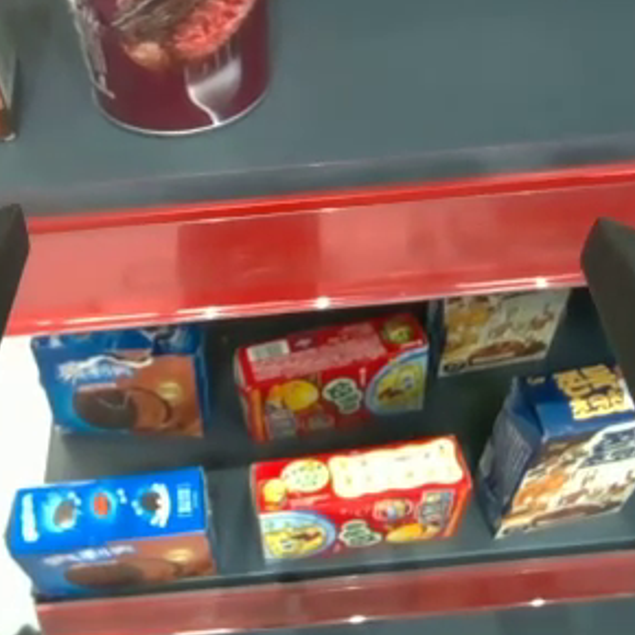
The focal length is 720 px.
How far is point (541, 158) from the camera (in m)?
0.237
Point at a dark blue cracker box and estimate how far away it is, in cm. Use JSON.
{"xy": [108, 533], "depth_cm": 49.0}
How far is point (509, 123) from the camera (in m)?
0.243
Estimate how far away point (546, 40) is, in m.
0.274
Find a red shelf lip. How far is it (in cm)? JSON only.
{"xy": [220, 259], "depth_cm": 23.8}
